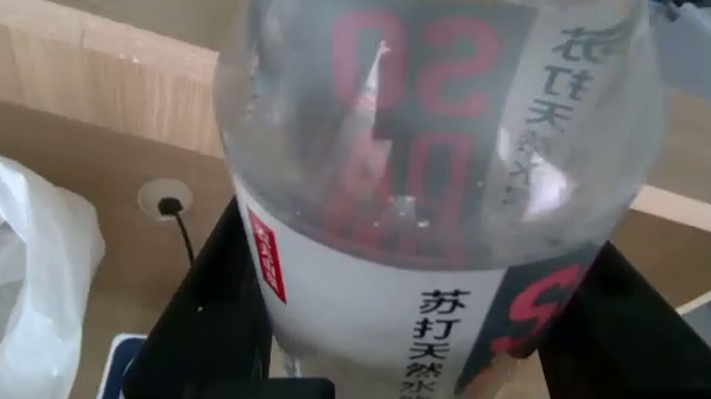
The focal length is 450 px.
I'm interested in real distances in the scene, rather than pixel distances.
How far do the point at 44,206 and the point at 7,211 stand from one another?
0.078 ft

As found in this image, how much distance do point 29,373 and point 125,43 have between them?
24.4cm

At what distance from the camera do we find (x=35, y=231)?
343 millimetres

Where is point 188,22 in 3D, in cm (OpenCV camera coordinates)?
(-10.8, -11.6, 29.1)

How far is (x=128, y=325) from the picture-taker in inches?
16.33

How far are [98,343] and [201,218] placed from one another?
16.0cm

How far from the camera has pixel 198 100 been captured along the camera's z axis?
472 mm

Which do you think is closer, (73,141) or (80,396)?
(80,396)

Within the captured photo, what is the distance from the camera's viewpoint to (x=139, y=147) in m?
0.53

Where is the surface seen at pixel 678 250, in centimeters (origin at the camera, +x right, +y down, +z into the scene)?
(36.0, 5.6, 50.5)

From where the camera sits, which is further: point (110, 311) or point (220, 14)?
point (110, 311)

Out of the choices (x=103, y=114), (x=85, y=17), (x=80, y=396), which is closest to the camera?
(x=85, y=17)

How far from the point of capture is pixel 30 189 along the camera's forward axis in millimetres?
350

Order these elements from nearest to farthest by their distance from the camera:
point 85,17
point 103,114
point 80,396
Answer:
point 85,17 → point 80,396 → point 103,114

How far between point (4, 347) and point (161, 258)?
0.512ft

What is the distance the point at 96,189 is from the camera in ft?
1.59

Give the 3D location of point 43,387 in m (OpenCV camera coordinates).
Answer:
(-0.221, 0.133, 0.322)

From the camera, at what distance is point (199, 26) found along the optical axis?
291mm

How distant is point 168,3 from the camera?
0.974ft

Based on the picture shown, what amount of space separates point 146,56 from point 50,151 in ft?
0.99

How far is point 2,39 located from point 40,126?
0.351ft

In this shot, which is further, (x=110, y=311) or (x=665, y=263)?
(x=665, y=263)

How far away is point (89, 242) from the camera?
0.39 m
